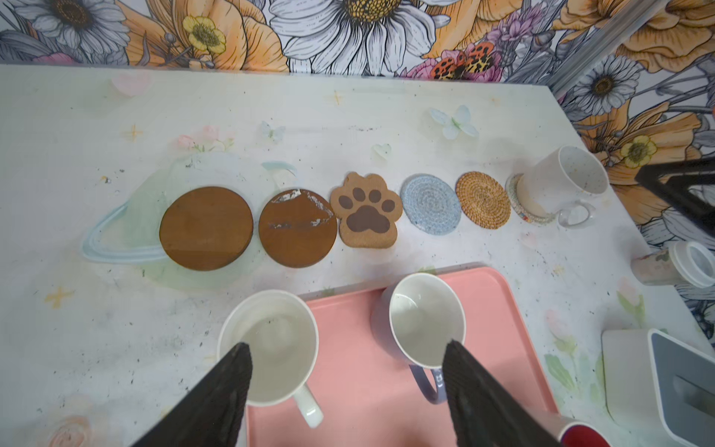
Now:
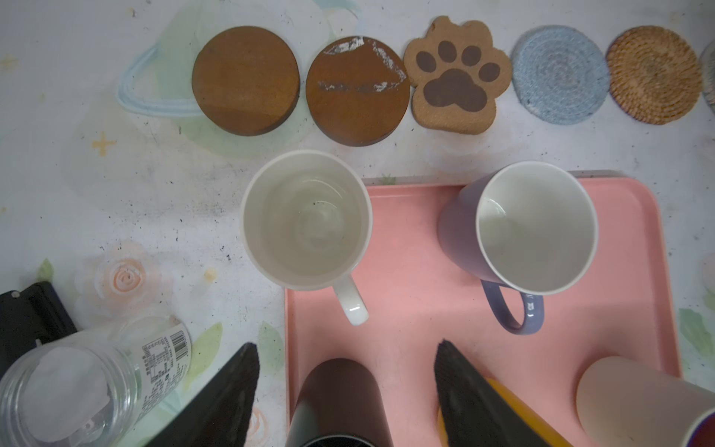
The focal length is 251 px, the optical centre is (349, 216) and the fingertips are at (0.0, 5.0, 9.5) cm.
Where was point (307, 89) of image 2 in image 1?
[259, 228]
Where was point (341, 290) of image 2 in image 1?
[299, 397]
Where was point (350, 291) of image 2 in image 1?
[306, 397]
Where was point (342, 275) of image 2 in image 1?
[299, 385]
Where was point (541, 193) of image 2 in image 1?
[429, 291]
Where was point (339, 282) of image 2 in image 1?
[297, 391]
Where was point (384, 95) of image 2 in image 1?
[318, 228]
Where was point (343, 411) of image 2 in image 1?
out of view
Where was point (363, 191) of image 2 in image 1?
[311, 315]
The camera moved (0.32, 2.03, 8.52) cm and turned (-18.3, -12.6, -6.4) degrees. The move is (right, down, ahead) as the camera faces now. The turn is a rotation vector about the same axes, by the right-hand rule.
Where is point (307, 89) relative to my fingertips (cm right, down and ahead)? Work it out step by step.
Match in image 1: (259, 228)
Lens distortion: small, but non-square pixels can throw off triangulation
Depth by eye: about 26.3 cm
Right of the camera: about -4.4 cm
Down from the camera: about -12.4 cm
Offset = (right, down, depth) - fingertips = (-4.4, -12.4, 26.3) - (0.0, 5.0, 9.5) = (-4.4, -17.4, 16.8) cm
Would closing now pinch that exact spot? no
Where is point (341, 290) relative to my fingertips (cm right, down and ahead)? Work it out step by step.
Match in image 1: (299, 397)
Lens distortion: small
Without the rotation = (299, 397) rotated by (18.3, 12.6, 6.4) degrees = (346, 290)
Disparity in x = 346 - 341 = 5 px, too small to triangulate
Depth by eye: about 16.1 cm
Right of the camera: about -0.5 cm
Down from the camera: about 4.5 cm
Offset = (right, down, depth) - fingertips = (-0.5, 4.5, 16.1) - (0.0, 5.0, 9.5) = (-0.5, -0.5, 6.6) cm
Would closing now pinch that exact spot? no
